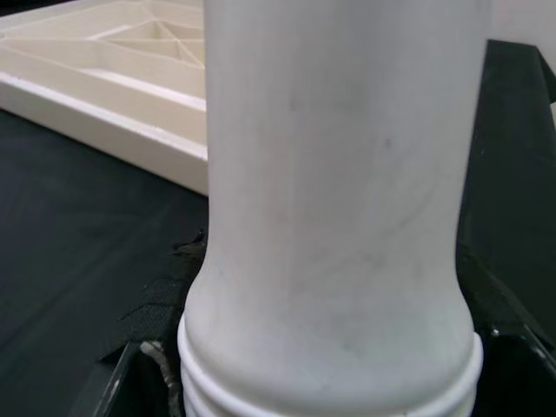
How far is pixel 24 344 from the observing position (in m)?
0.17

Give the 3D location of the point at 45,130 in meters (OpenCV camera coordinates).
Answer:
(-0.206, -0.067, 0.307)

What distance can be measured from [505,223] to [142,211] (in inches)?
9.17

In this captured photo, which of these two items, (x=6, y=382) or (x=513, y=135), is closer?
(x=6, y=382)

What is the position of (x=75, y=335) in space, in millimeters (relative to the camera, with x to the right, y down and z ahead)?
(-100, 62, 170)

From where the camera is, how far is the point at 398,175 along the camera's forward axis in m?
0.06

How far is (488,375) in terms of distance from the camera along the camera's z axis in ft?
0.20

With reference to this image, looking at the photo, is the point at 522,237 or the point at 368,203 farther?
the point at 522,237

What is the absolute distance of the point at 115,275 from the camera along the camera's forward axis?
19.5cm

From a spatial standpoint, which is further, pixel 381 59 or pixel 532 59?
pixel 532 59

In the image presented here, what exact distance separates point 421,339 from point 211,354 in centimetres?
3.4

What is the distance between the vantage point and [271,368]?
0.05m

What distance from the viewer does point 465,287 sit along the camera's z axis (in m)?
0.07

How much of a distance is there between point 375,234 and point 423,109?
2.1 cm

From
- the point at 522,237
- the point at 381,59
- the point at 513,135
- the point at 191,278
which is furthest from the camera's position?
the point at 513,135

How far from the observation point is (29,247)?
21.1 cm

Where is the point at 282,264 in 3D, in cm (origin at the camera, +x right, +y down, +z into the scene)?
(0.0, 0.9, 5.5)

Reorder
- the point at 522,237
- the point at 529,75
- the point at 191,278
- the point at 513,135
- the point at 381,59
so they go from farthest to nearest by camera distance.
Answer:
the point at 529,75 > the point at 513,135 > the point at 522,237 > the point at 191,278 > the point at 381,59

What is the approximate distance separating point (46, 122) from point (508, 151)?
0.39 meters

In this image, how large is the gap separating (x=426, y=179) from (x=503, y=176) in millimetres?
245

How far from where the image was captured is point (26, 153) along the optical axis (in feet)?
0.93

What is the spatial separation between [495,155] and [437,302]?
26.8 cm

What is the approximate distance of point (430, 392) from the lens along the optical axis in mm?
55
